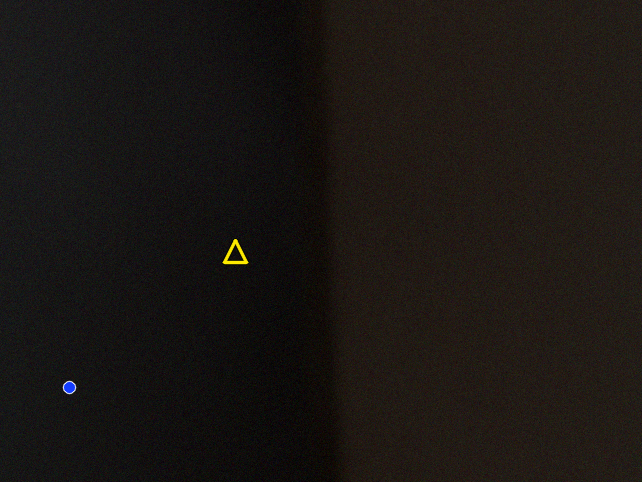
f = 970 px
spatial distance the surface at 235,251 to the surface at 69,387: 5.4 centimeters
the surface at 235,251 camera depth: 24.0 centimeters
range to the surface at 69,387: 20.9 centimeters
